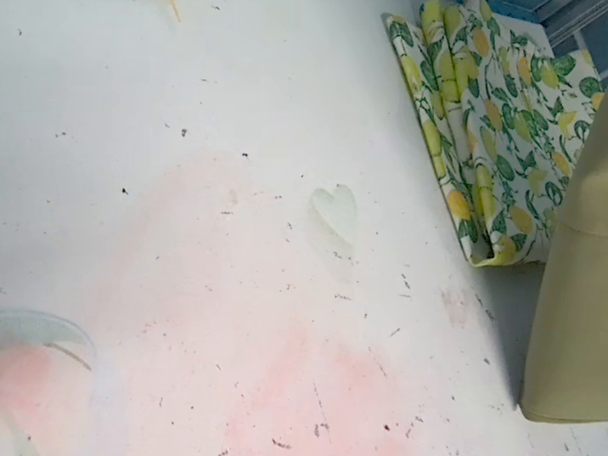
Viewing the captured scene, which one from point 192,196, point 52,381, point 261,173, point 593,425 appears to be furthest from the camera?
point 593,425

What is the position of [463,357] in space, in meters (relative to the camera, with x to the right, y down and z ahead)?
(0.095, 0.076, 0.354)

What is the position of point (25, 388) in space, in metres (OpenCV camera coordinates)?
(-0.095, 0.051, 0.180)

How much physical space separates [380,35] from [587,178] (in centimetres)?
17.2

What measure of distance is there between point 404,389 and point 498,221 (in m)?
0.13

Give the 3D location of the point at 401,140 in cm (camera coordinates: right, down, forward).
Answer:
(5.9, -4.9, 38.6)

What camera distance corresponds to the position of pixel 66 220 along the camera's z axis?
21.2 cm

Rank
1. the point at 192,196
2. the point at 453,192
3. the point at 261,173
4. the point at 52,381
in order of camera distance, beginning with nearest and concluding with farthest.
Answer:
the point at 52,381 → the point at 192,196 → the point at 261,173 → the point at 453,192

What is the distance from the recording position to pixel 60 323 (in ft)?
0.64

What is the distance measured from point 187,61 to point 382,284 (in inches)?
5.96

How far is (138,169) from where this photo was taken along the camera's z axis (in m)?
0.24

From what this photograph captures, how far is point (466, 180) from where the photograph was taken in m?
0.41

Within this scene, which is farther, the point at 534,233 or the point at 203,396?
the point at 534,233

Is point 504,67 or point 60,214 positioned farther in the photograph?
point 504,67

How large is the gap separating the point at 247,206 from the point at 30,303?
11.4 centimetres

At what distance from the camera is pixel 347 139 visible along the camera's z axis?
1.144 feet

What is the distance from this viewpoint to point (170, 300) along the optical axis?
0.756 feet

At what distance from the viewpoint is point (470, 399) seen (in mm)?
346

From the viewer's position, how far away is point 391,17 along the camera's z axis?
420mm

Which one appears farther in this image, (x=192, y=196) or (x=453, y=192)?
(x=453, y=192)

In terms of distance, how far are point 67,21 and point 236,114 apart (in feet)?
0.29

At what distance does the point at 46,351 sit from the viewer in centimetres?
18.9
